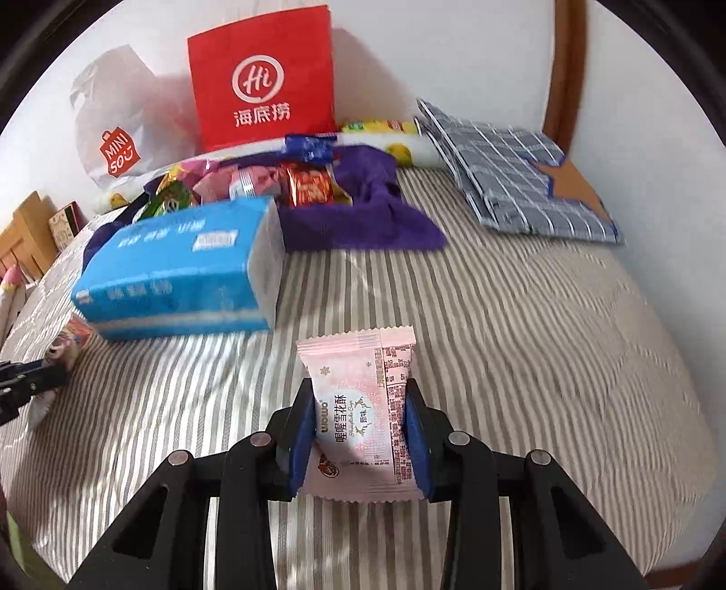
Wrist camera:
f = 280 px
In three-dimensional space, how far apart are point x=223, y=324 and point x=264, y=186?
1: 1.4cm 2: 6.3cm 3: 13.2cm 4: 3.0cm

3

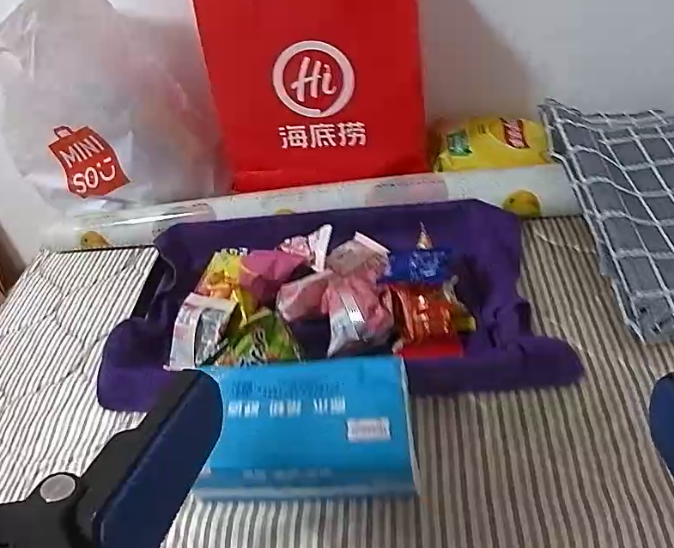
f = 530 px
In three-dimensional space, how far apart are point x=100, y=328 and point x=388, y=163?
1: 35.6cm 2: 64.5cm

1

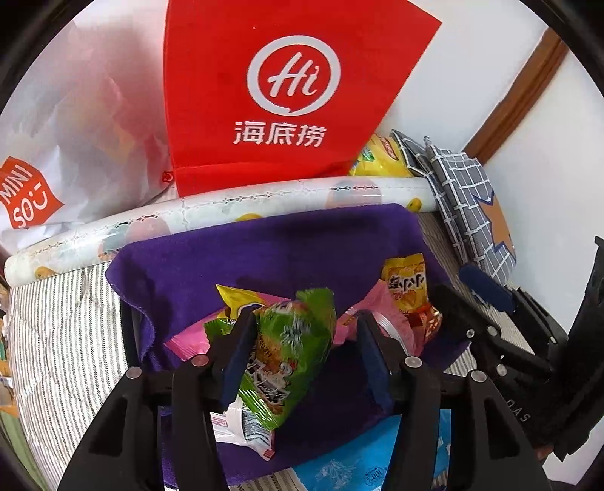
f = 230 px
In three-dimensional space, how far apart are point x=322, y=342 and point x=121, y=151?
1: 91.6cm 2: 23.7cm 3: 46.7cm 4: 12.1cm

2

